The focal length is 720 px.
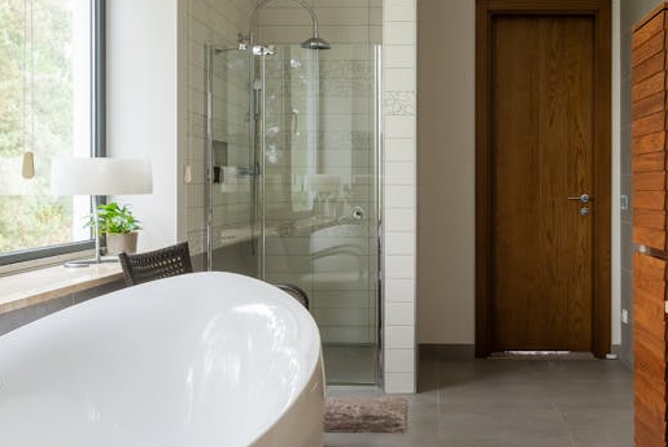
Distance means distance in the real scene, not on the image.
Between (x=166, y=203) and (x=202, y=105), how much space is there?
2.08 feet

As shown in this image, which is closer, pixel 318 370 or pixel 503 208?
pixel 318 370

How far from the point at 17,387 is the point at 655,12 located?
2.14 m

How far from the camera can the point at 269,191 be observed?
379cm

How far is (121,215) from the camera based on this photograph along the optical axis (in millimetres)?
3107

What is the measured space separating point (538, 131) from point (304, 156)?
1.54 meters

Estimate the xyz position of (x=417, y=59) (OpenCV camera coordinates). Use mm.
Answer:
(435, -853, 3655)

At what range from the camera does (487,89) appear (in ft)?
14.0

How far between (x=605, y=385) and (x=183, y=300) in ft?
7.81

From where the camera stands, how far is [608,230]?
13.8ft

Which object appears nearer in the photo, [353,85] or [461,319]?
[353,85]

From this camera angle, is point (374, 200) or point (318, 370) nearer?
point (318, 370)

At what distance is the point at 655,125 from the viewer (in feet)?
7.46

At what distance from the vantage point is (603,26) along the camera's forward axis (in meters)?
4.15

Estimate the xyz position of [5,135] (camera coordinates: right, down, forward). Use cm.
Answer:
(-118, -33, 277)

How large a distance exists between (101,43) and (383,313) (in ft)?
6.14

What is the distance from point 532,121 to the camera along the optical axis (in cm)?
430

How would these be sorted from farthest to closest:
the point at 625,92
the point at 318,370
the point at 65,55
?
the point at 625,92, the point at 65,55, the point at 318,370

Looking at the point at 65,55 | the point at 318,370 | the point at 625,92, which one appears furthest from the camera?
the point at 625,92

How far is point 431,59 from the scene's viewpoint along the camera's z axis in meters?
4.31

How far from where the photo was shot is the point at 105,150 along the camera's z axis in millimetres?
3521

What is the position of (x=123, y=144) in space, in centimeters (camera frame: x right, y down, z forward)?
(-97, -38, 351)

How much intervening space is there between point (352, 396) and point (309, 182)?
1.09 metres
